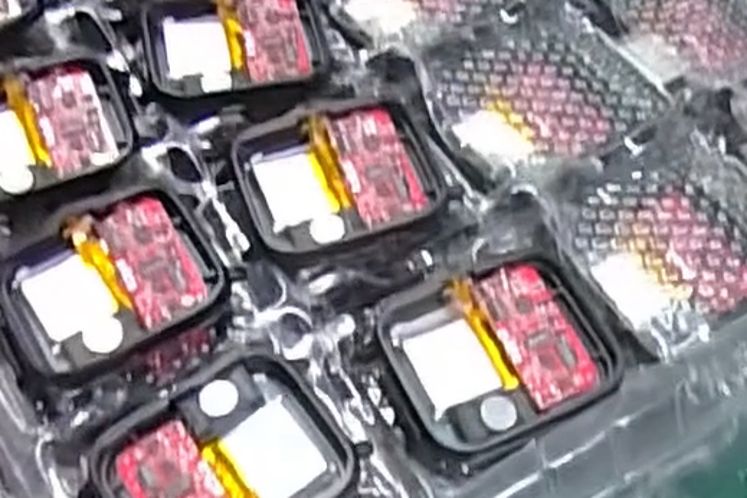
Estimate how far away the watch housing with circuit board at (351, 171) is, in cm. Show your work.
Edge pixels: (248, 212), (421, 150)
Actual size ≈ 4.1 cm
Size in pixels = sqrt((421 - 248)^2 + (212 - 150)^2) = 184 px
Focal length ≈ 1010 px
Distance = focal length * actual size / size in pixels = 1010 * 4.1 / 184 = 22.5 cm
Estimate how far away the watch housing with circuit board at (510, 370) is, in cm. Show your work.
Edge pixels: (404, 397), (581, 309)
Actual size ≈ 4.0 cm
Size in pixels = sqrt((581 - 404)^2 + (397 - 309)^2) = 198 px
Distance = focal length * actual size / size in pixels = 1010 * 4.0 / 198 = 20.4 cm
